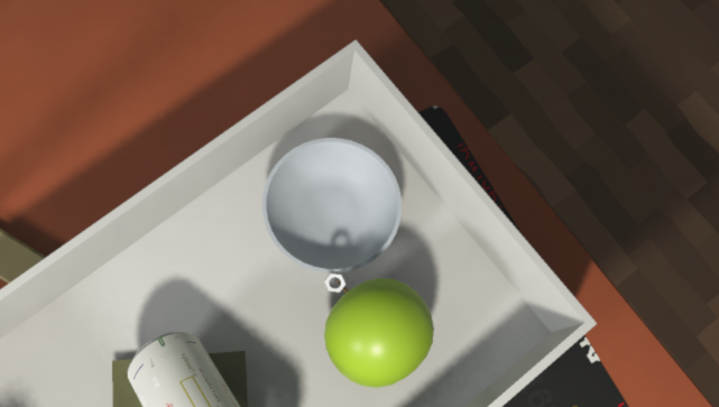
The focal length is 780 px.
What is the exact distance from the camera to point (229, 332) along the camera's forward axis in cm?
57.7

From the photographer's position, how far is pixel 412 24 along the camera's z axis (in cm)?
139.4

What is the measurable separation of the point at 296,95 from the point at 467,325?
0.702 feet

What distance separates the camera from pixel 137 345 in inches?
22.42

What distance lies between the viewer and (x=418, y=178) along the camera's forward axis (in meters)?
0.620

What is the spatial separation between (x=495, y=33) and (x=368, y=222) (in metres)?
0.894

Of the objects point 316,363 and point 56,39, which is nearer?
point 316,363

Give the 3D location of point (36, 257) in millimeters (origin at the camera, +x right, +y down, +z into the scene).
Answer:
(-237, 39, 571)

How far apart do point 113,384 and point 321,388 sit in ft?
0.485

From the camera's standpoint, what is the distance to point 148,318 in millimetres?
575

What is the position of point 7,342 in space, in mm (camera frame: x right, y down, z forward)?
(-255, 100, 563)

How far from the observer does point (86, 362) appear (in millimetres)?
564

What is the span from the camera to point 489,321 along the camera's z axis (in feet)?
1.953

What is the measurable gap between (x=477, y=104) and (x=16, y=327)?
3.135 ft

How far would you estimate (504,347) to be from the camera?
1.940 feet
